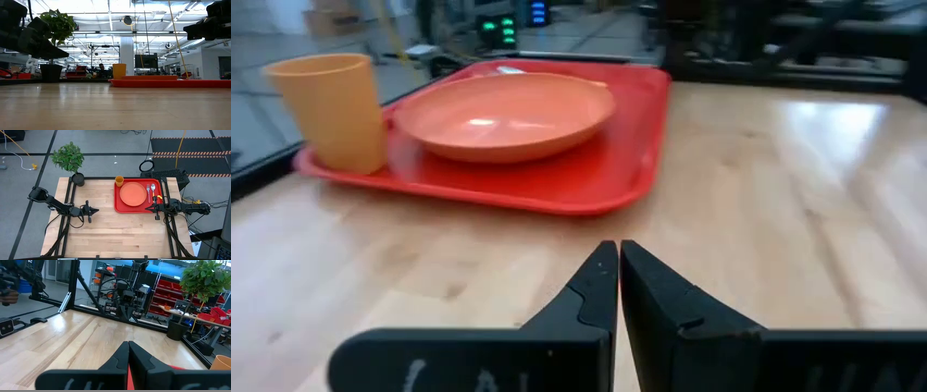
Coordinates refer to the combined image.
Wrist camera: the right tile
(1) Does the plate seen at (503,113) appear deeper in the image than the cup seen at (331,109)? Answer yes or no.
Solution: yes
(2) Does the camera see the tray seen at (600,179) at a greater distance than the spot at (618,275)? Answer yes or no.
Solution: yes
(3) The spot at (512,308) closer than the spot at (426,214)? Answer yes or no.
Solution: yes
